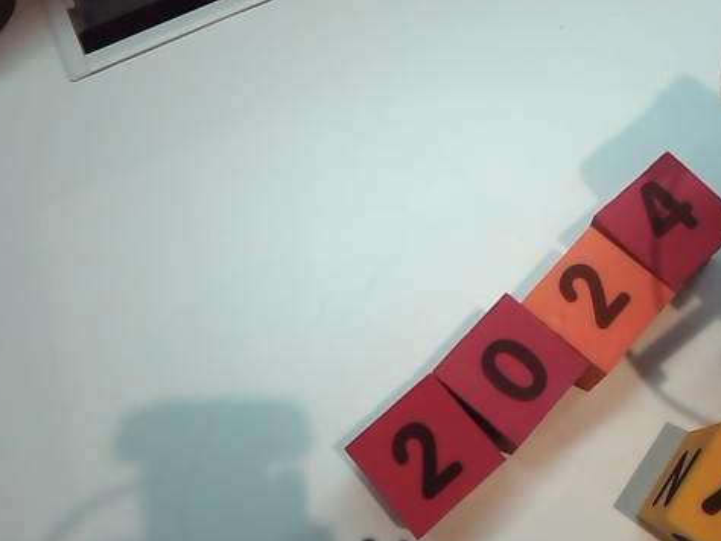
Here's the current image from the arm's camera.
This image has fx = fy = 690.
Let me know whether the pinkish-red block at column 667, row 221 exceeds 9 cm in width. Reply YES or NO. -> NO.
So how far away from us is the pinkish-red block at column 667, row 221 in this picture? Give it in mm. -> 320 mm.
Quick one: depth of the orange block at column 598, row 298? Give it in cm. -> 31.4 cm.
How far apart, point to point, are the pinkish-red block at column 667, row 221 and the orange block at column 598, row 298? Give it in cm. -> 4.9 cm.
